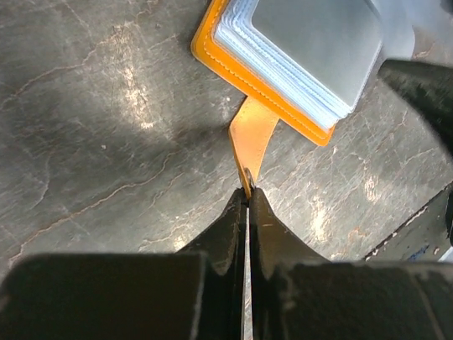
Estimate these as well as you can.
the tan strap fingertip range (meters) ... 0.038
